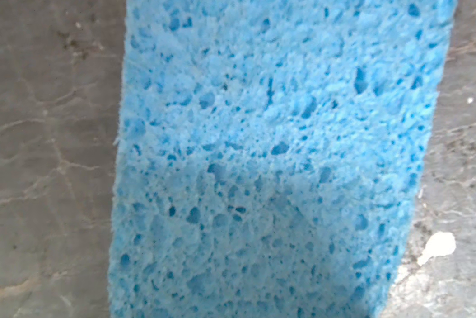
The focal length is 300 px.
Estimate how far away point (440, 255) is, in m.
0.095
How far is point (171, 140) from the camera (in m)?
0.073
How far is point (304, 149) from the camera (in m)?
0.074
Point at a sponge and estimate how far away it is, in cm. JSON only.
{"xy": [286, 50], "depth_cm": 7.1}
